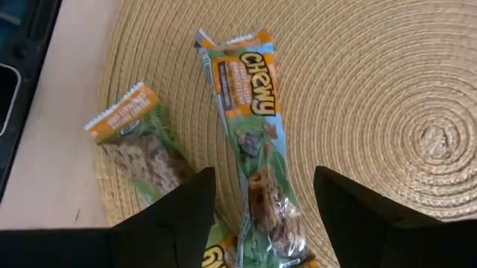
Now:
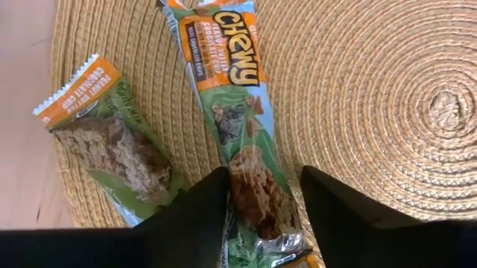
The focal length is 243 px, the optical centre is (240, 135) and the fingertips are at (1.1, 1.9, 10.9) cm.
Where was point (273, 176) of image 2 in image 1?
[283, 191]
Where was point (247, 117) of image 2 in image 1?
[264, 141]
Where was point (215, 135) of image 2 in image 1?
[238, 155]
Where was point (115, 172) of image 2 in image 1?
[153, 181]
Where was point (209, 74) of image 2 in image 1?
[234, 104]
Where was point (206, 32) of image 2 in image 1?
[234, 70]
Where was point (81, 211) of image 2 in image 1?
[115, 212]
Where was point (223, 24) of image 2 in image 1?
[248, 63]
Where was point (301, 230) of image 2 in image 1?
[306, 238]
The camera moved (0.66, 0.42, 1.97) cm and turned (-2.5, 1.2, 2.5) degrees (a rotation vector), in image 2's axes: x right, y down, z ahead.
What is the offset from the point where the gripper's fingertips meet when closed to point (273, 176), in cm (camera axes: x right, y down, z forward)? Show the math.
Same point in image 1: (283, 191)
Lens distortion: small
Corrected for the turn = (283, 191) rotated by (2.5, -1.2, -2.5) degrees = (280, 178)
Disparity in x = 280 − 273 = 7 px, too small to triangulate
Estimated depth ≈ 9.4 cm
Right of the camera = (x − centre x) × depth / focal length = (273 − 240) × 9.4 / 243 = 1.3 cm
Down from the camera = (y − centre y) × depth / focal length = (176 − 135) × 9.4 / 243 = 1.6 cm
Offset = (right, down, depth) − fingertips = (1.3, 1.6, 9.4) − (1.1, 1.9, 10.9) = (0.2, -0.3, -1.5) cm
Would the fingertips close on that exact spot? yes
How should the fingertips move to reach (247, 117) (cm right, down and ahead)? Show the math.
Same point in image 1: (264, 141)
Lens distortion: small, but the parallax is too slight for a reliable depth
Estimated depth ≈ 9.4 cm
Right of the camera = (x − centre x) × depth / focal length = (247 − 240) × 9.4 / 243 = 0.3 cm
Down from the camera = (y − centre y) × depth / focal length = (117 − 135) × 9.4 / 243 = -0.7 cm
Offset = (right, down, depth) − fingertips = (0.3, -0.7, 9.4) − (1.1, 1.9, 10.9) = (-0.8, -2.6, -1.5) cm
Would the fingertips close on that exact spot? no
